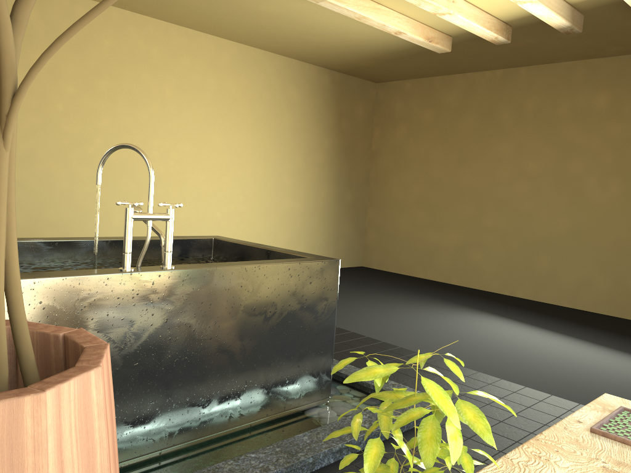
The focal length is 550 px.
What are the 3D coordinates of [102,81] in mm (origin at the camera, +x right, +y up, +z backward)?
(-2001, 1378, -5134)

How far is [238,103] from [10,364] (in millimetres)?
6046

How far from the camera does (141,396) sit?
2.01 meters

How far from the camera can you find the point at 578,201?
586 cm

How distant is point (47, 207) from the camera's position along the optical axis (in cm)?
491

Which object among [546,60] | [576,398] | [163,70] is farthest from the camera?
[546,60]

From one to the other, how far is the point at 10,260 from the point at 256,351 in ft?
6.92

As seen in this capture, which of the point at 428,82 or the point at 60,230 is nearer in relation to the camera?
the point at 60,230

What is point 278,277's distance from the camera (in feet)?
7.95

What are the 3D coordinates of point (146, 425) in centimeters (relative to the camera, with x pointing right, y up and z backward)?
(-63, -74, -204)

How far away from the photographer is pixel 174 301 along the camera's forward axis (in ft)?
6.80

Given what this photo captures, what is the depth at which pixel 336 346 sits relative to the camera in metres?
3.83

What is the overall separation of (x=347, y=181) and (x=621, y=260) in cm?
352

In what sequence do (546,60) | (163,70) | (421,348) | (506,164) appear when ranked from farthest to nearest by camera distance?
(506,164), (546,60), (163,70), (421,348)

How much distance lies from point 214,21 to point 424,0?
2323 millimetres

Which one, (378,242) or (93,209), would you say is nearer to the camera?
(93,209)

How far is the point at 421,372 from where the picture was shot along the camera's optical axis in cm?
339

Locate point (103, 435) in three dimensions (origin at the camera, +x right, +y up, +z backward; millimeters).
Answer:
(-129, -126, -332)

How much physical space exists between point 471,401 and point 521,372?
2.50 ft

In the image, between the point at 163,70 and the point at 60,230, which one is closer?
the point at 60,230

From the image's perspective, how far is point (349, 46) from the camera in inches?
235

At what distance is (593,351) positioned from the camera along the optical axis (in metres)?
4.19

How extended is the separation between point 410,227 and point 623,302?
2737mm
